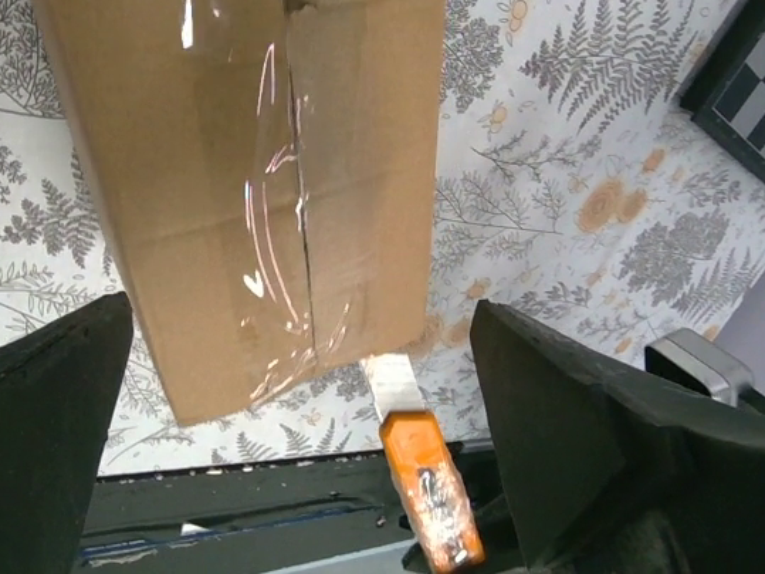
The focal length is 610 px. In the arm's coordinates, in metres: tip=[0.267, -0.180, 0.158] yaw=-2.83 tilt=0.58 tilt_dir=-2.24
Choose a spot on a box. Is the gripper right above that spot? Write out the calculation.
Box: at (241, 9)
Going straight down, the gripper lands at: (251, 257)
Offset right in the picture ≈ 0.000 m
Offset up in the picture ≈ 0.066 m
Picture right, in the arm's axes = (cos(yaw), sin(yaw)) = (cos(-2.83), sin(-2.83)) = (-0.952, -0.307)
Picture up, in the arm's axes = (-sin(yaw), cos(yaw)) = (0.307, -0.952)
Move = offset right × picture right + offset up × picture up = 0.000 × (-0.952, -0.307) + 0.066 × (0.307, -0.952) = (0.020, -0.063) m
Goal = tip + move = (0.267, -0.180) + (0.020, -0.063) = (0.287, -0.243) m
Length of the move = √(0.020² + (-0.063)²) = 0.066 m
Lined up (within 0.02 m)? 0.066 ≥ 0.02, so no
